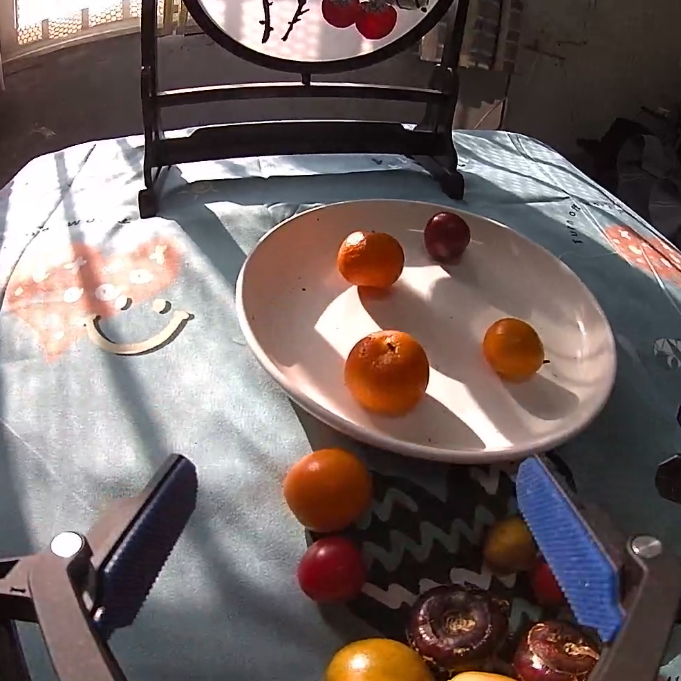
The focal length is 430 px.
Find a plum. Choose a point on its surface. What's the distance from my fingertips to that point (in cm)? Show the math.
Where the fingertips would meet: pixel (354, 449), depth ≈ 13.1 cm
Plum: pixel (446, 236), depth ≈ 33.4 cm
Forward = object depth - fingertip depth = 33.4 - 13.1 = 20.3 cm
Right of the fingertips ≈ 7.4 cm
Down from the fingertips ≈ -11.8 cm
Total distance = √(forward² + right² + down²) = √(20.3² + 7.4² + (-11.8)²) = 24.6 cm
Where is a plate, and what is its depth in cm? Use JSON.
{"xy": [577, 316], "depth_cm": 29.2}
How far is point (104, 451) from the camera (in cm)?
19.4
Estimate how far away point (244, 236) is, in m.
0.349
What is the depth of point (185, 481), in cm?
10.1
